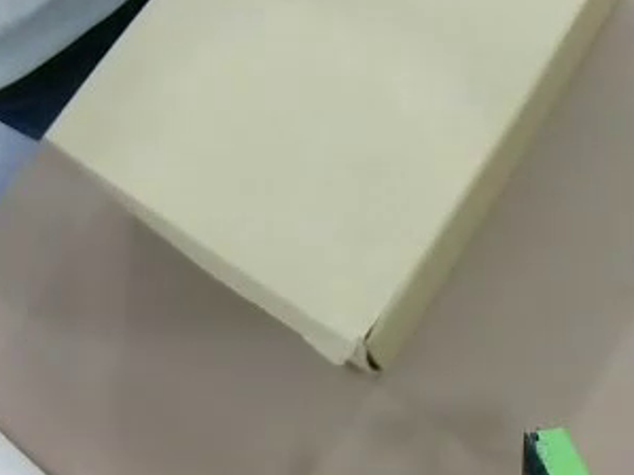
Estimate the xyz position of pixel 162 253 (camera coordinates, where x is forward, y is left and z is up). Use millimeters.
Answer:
(518, 105, -11)

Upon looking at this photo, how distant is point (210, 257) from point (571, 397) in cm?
23.6

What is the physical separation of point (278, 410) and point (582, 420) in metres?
0.19

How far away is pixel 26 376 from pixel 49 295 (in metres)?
0.06

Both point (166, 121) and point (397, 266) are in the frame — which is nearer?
point (397, 266)

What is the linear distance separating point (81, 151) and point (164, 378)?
0.17 meters

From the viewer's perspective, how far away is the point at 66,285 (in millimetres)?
522

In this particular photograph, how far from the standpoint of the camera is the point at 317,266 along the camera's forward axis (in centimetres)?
36.8

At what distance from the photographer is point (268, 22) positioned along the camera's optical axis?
1.355ft

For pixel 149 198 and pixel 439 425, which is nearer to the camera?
pixel 149 198

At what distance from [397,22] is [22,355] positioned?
34.0cm

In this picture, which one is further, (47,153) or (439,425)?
(47,153)

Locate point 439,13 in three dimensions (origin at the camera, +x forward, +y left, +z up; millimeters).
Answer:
(398, -66, 120)

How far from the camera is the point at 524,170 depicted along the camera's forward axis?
493 mm

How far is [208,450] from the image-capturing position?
47.6cm

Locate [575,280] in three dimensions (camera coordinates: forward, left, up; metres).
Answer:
(0.468, -0.163, -0.028)

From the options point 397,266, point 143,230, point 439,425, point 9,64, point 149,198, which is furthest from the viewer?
point 9,64

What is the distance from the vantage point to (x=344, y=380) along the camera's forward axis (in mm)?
475

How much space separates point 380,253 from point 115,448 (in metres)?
0.24

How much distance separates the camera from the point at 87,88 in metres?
0.42

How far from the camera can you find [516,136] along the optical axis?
0.42 metres

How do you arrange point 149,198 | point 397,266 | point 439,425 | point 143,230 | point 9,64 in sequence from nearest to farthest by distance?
point 397,266
point 149,198
point 439,425
point 143,230
point 9,64

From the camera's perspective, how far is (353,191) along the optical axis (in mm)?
376
